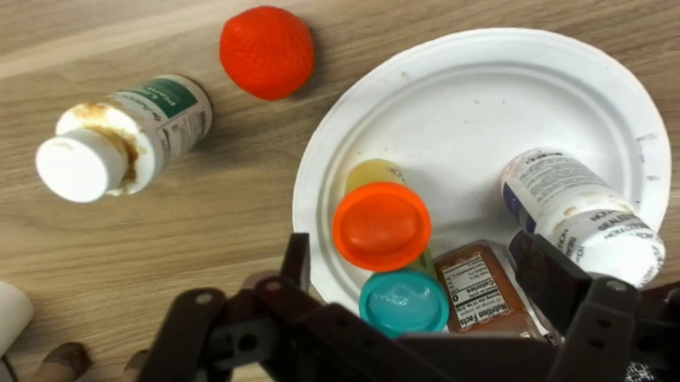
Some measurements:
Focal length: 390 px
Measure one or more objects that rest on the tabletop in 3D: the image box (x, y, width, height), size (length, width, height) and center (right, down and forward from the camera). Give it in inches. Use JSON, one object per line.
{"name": "red-orange ball", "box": [219, 6, 94, 95], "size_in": [1.6, 1.5, 1.8], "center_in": [-1.3, -2.7, 7.6]}

